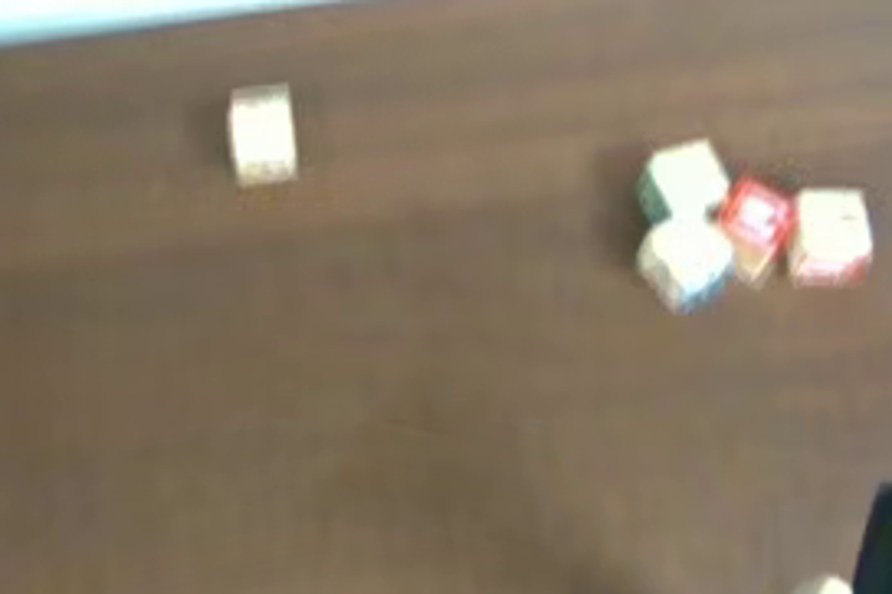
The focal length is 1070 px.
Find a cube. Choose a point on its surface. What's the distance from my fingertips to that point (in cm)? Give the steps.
Where the fingertips would meet: at (332, 550), depth ~ 9.5 cm
Cube: at (759, 208), depth ~ 50.9 cm
Forward = object depth - fingertip depth = 50.9 - 9.5 = 41.4 cm
Right of the fingertips ~ 20.0 cm
Down from the fingertips ~ -1.7 cm
Distance = sqrt(forward**2 + right**2 + down**2) = sqrt(41.4**2 + 20.0**2 + (-1.7)**2) = 46.0 cm
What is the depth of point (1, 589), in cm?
46.8
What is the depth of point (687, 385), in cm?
49.9
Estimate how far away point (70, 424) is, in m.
0.505
